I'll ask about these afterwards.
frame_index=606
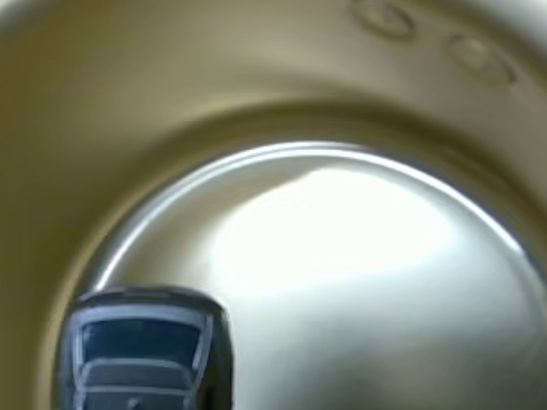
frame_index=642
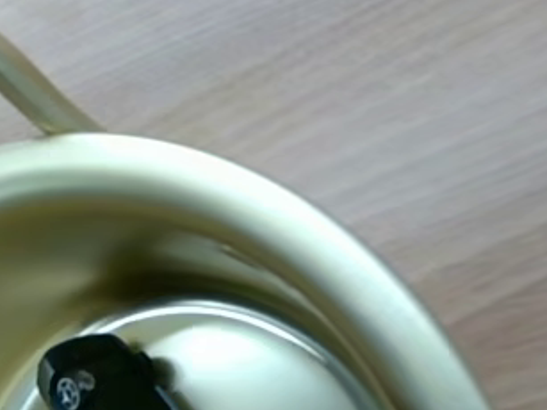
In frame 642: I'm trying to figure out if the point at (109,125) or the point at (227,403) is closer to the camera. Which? the point at (227,403)
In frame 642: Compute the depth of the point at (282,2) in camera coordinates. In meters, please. approximately 0.199 m
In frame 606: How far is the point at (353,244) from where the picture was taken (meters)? approximately 0.150 m
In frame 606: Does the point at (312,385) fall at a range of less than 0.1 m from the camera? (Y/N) N
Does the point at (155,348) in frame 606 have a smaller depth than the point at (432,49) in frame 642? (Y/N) Y
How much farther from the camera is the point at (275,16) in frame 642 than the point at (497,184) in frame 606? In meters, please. 0.064 m
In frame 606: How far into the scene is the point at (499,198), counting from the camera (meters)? approximately 0.136 m
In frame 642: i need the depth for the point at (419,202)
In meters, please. approximately 0.175 m
